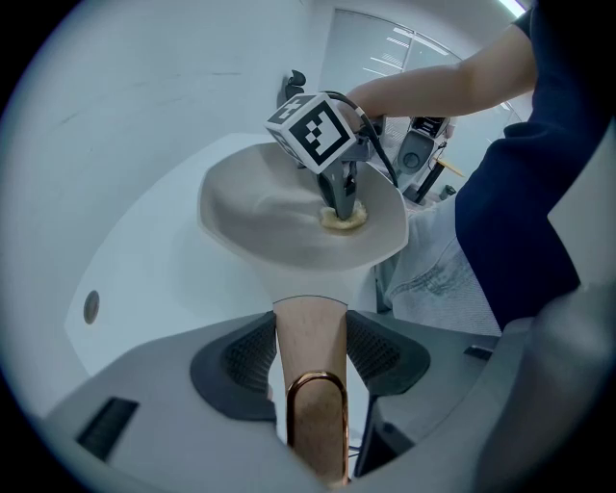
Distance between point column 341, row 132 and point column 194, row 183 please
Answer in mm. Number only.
404
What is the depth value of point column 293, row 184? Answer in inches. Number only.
12.3
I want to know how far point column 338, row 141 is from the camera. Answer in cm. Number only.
13.6
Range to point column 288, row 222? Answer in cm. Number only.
26.5
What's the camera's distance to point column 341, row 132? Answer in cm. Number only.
13.1
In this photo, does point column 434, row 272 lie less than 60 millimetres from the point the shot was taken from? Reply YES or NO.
NO
